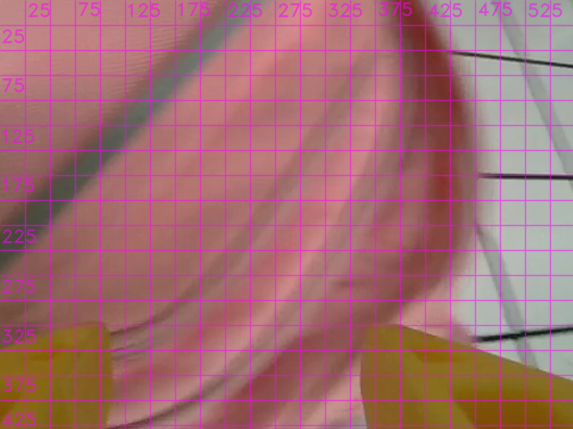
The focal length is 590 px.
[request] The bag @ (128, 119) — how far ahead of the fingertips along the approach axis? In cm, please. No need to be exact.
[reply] 11 cm
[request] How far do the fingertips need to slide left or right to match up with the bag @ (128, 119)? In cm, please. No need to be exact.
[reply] left: 4 cm
